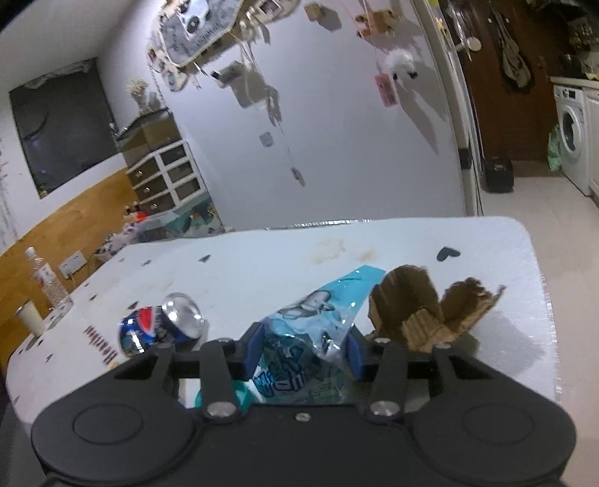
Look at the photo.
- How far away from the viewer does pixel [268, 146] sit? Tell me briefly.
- Along the camera's viewing axis, pixel [268, 146] is 40.0 inches out.
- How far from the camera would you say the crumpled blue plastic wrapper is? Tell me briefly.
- Along the camera's viewing axis, the crumpled blue plastic wrapper is 4.7 inches out.
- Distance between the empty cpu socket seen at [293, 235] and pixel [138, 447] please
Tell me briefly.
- I can't spot any empty cpu socket.
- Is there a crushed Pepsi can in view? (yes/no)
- Yes
